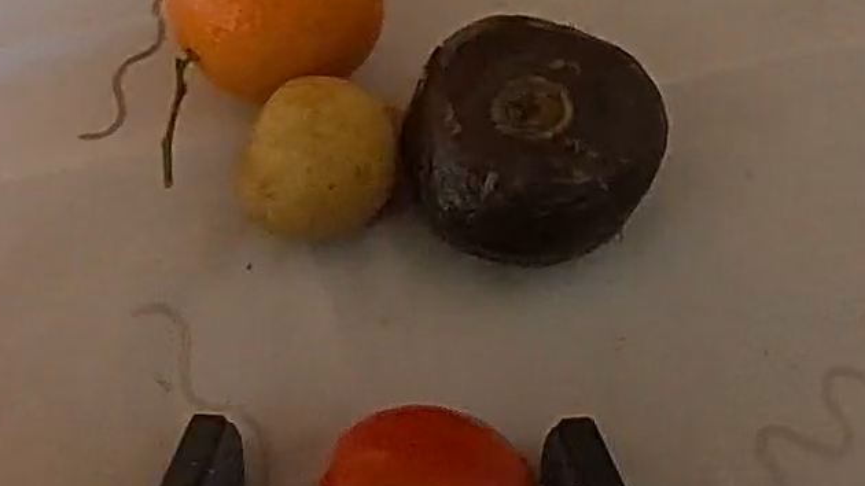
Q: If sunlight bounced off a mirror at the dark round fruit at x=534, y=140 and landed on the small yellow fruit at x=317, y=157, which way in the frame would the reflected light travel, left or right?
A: left
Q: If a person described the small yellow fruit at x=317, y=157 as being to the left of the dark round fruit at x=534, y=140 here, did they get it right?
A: yes
